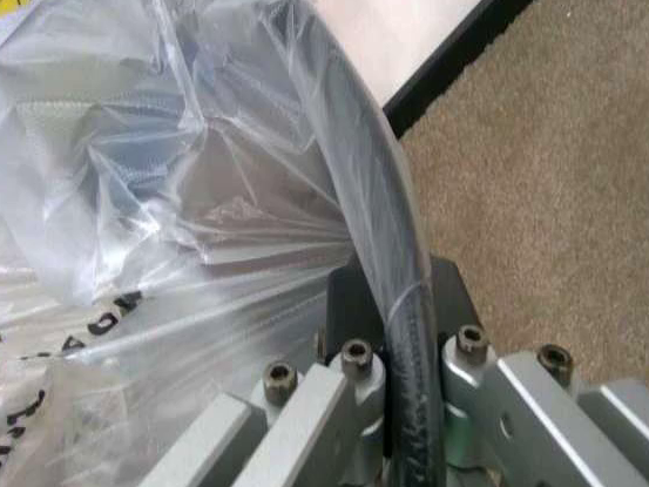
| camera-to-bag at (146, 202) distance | 0.136 metres |
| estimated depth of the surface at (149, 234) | 0.135 metres |
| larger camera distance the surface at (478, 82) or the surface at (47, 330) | the surface at (478, 82) |
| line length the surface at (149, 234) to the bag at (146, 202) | 0.008 metres |
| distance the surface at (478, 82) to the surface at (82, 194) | 0.445 metres |
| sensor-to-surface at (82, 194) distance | 0.141 metres |
